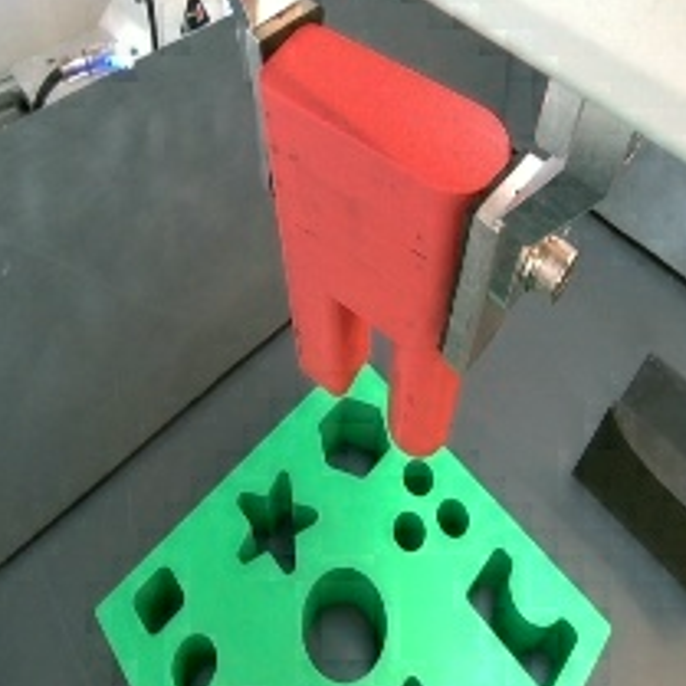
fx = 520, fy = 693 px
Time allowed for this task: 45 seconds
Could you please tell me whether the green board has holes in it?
Yes, the green board has several holes in it.
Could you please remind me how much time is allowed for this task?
45 seconds
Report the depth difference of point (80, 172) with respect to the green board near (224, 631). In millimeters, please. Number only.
77
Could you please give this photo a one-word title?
Gripping
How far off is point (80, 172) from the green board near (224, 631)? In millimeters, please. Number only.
279
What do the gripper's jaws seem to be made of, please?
Grey metal
